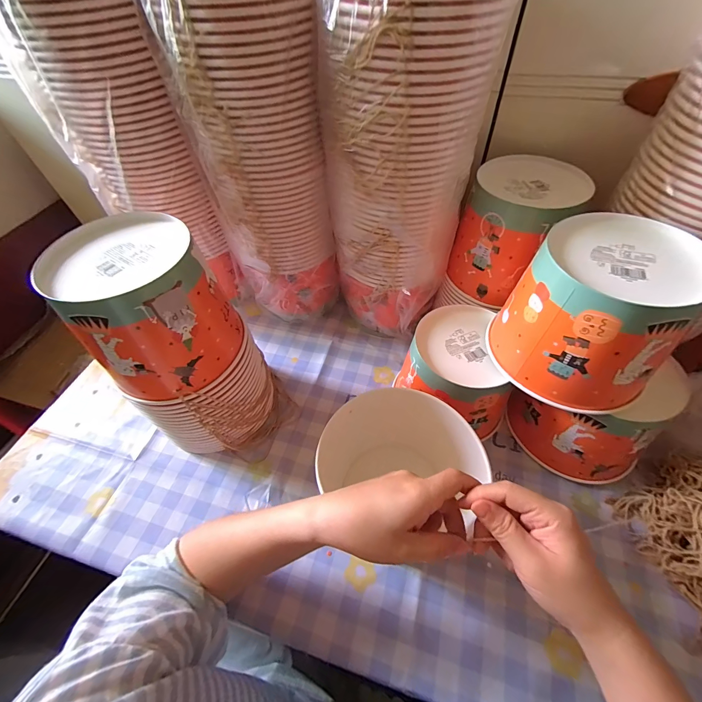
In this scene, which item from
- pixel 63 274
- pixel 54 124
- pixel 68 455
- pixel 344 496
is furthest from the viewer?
pixel 68 455

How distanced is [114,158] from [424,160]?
0.364m

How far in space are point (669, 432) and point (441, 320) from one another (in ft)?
1.010

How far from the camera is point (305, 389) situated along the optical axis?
1.737 feet

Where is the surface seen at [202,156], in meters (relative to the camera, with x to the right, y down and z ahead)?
(-0.171, -0.224, 0.379)

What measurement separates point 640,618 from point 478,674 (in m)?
0.186

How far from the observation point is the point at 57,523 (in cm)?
41.6

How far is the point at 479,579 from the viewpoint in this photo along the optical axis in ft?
1.216

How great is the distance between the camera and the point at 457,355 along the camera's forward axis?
1.331ft

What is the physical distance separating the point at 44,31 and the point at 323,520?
51.7 cm

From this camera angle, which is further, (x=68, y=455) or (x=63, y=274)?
(x=68, y=455)

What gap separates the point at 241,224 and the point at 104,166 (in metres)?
0.185

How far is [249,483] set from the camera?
442 mm

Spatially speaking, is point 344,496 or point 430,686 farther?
point 430,686

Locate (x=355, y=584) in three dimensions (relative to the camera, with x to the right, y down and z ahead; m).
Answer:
(0.006, 0.264, 0.372)

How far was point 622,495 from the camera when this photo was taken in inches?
16.33

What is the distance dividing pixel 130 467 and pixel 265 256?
35.2cm

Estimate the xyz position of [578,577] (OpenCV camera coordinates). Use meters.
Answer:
(0.146, 0.146, 0.211)

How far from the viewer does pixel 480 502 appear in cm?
24.2

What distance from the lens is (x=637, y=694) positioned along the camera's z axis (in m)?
0.197

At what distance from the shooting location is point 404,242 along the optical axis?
1.332 ft

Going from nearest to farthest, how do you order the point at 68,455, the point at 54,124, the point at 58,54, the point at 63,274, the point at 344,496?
the point at 344,496
the point at 63,274
the point at 58,54
the point at 54,124
the point at 68,455

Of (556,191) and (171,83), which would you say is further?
(556,191)
